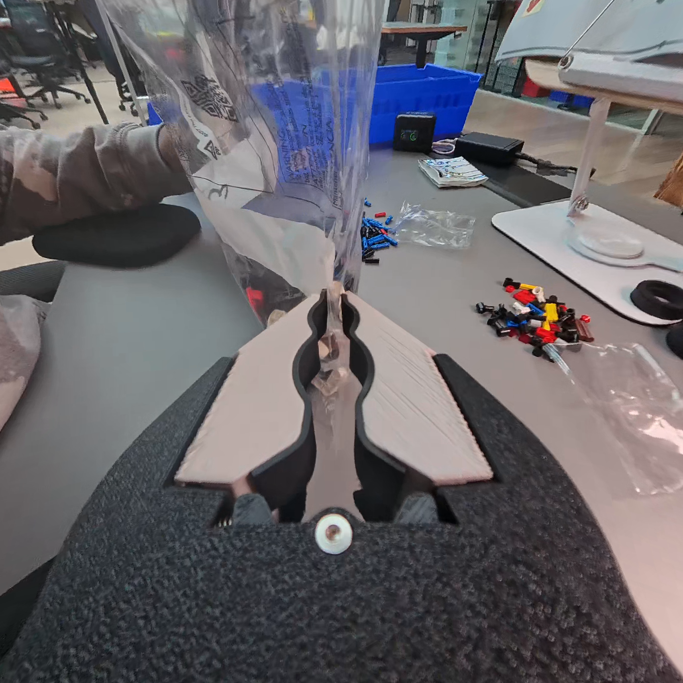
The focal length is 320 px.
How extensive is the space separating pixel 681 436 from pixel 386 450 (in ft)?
0.858

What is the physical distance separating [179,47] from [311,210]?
0.243ft

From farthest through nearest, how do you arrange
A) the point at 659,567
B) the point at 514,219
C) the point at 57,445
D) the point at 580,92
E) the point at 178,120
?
1. the point at 514,219
2. the point at 580,92
3. the point at 57,445
4. the point at 659,567
5. the point at 178,120

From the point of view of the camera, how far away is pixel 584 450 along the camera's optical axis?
0.688 feet

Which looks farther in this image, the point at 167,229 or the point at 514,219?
the point at 514,219

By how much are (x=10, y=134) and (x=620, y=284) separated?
26.25 inches

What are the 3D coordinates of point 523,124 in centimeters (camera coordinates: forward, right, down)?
(328.6, 189.6, -227.7)

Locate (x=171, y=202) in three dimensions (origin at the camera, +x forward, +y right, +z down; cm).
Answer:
(47.2, -25.6, -21.0)

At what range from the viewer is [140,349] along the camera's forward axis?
0.273 meters

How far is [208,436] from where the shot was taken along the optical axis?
0.238 feet

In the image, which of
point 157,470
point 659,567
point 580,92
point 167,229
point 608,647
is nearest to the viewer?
point 608,647

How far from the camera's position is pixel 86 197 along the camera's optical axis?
36.6cm

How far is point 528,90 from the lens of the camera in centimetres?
411.4

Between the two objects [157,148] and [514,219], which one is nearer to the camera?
[157,148]

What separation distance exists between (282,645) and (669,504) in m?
0.251

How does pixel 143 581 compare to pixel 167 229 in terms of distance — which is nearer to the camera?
pixel 143 581

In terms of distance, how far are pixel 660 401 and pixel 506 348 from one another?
10.3 centimetres

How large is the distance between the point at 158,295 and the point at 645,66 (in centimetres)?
46.3

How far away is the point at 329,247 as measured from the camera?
0.429ft

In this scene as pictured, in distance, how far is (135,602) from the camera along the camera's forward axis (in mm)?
46

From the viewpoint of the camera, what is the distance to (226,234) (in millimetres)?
150

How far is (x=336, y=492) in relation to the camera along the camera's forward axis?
0.197 m

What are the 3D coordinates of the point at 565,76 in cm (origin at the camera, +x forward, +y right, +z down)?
(30.0, 21.4, -25.5)
